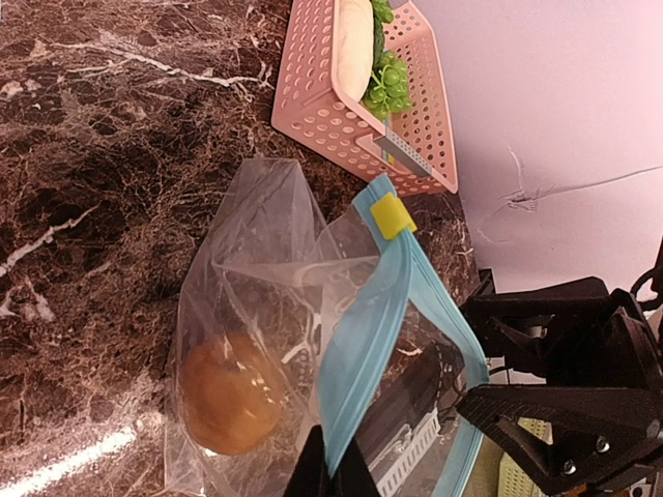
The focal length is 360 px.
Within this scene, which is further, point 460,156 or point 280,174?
point 460,156

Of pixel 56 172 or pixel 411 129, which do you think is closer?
pixel 56 172

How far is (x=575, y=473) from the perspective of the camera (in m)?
0.104

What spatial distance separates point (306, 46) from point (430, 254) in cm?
31.3

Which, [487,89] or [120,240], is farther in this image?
[487,89]

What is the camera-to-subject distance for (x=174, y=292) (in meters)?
0.214

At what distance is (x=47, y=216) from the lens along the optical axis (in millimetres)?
160

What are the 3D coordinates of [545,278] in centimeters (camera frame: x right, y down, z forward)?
(44.1, 5.7, 60.8)

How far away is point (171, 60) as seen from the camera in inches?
9.09

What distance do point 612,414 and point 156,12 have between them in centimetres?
37.1

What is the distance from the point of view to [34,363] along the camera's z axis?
0.464 feet

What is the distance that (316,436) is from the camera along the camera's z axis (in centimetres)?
8.1

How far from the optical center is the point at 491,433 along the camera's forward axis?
0.120m

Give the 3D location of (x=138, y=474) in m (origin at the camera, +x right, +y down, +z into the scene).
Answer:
(-0.114, 0.139, 0.168)

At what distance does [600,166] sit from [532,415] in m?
0.595

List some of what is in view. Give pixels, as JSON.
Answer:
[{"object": "teal zipper", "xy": [363, 331]}]

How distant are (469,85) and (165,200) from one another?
2.012 feet

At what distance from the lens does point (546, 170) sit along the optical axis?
0.551 m
